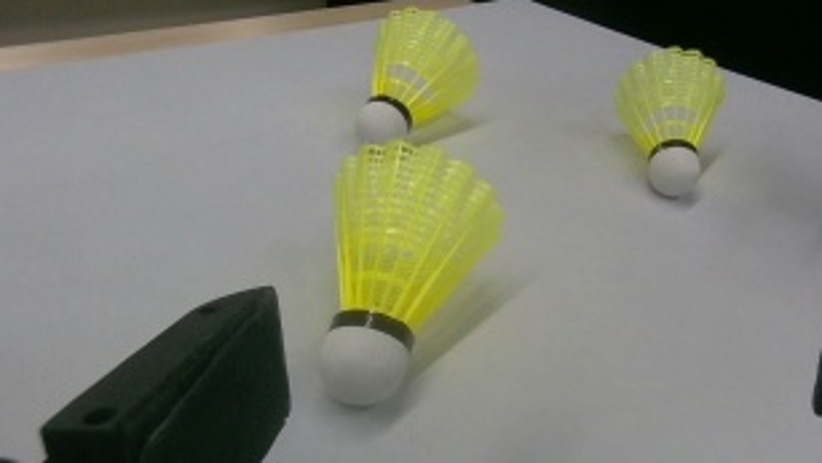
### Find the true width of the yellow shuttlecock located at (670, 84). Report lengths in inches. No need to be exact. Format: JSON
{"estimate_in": 2}

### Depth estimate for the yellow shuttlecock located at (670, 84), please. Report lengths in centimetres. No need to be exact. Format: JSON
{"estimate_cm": 32}

